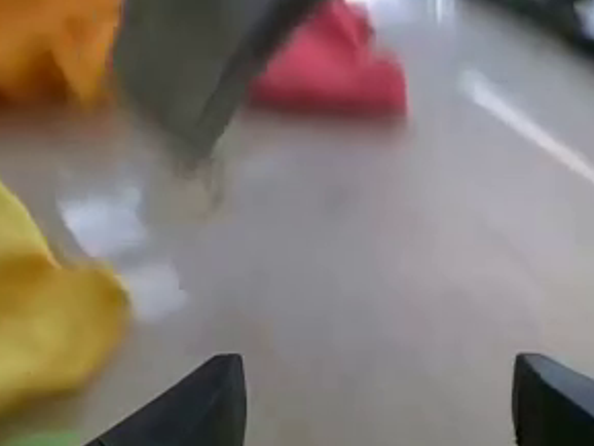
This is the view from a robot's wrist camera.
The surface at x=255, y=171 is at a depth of 14 in.
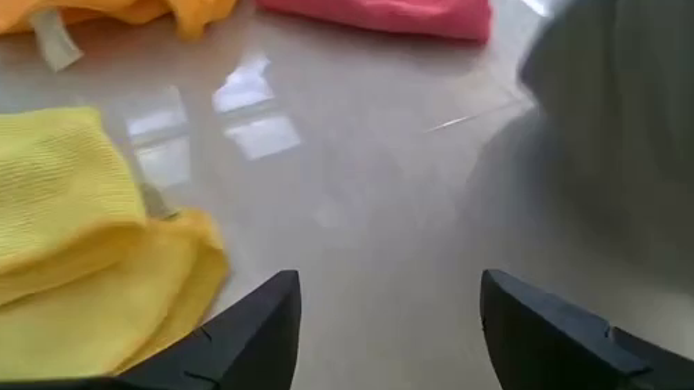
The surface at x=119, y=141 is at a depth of 9 in.
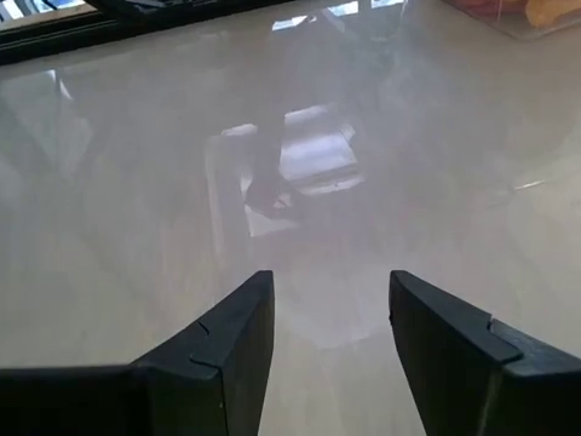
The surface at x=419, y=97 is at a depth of 12 in.
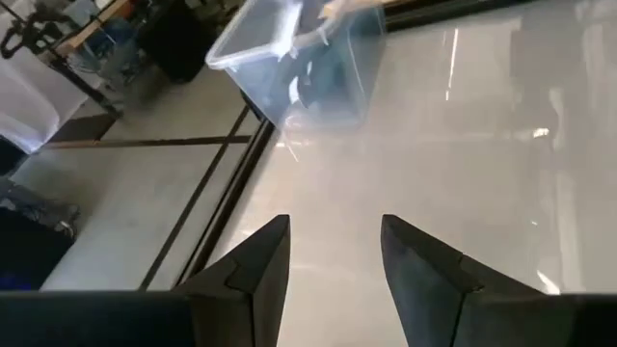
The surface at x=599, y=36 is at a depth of 13 in.
